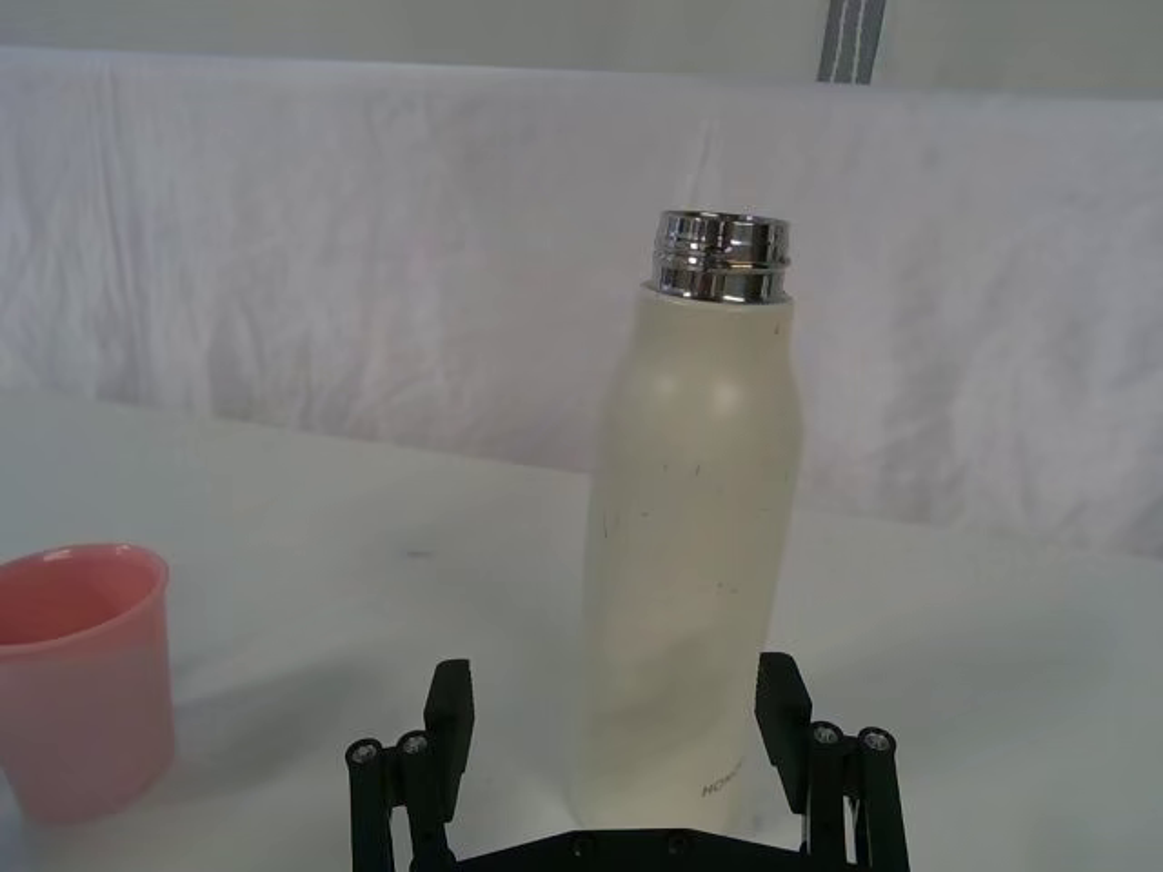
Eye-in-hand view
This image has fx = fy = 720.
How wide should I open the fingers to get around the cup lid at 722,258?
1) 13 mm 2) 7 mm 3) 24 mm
3
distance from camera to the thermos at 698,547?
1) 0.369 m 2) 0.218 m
2
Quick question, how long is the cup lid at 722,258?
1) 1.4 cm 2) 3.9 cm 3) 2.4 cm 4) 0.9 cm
2
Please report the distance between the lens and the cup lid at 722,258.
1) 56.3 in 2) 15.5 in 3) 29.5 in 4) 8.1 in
4
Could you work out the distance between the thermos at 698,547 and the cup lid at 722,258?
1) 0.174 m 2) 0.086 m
2
